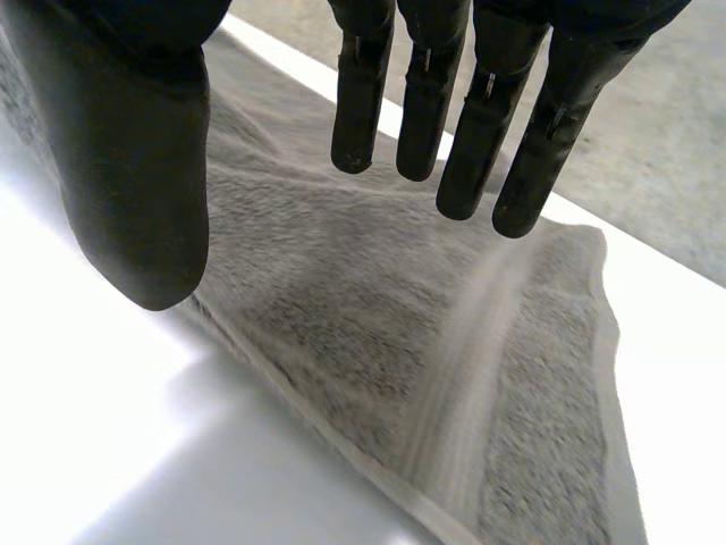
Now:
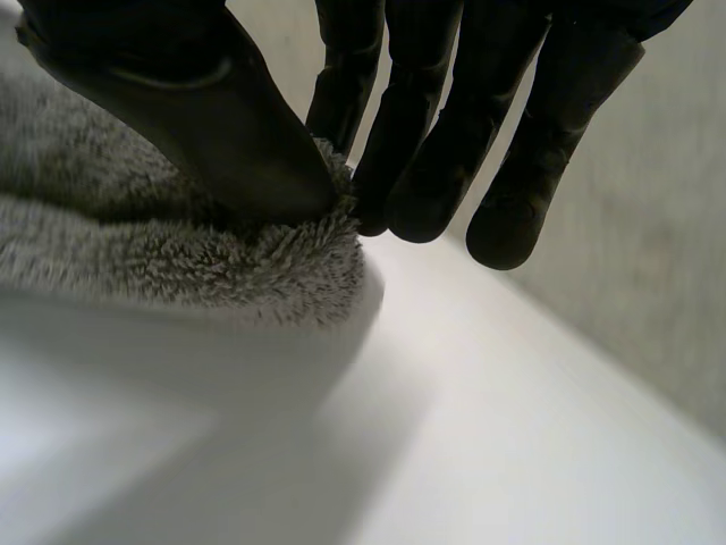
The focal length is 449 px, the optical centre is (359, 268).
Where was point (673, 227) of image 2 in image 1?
out of view
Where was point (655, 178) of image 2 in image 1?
out of view
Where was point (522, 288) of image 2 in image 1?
[622, 224]
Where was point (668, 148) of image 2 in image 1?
out of view
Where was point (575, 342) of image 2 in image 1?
[687, 273]
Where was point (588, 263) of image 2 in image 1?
[696, 190]
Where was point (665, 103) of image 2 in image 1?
out of view
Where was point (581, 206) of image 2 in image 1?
[685, 129]
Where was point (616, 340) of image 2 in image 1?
out of view
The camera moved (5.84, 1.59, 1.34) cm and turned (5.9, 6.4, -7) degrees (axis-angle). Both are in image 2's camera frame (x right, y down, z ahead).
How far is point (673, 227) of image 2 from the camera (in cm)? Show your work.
In image 1: out of view, so can't triangulate
Depth by eye: about 52.6 cm
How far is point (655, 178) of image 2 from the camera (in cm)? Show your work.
In image 1: out of view, so can't triangulate
Depth by eye: about 52.5 cm
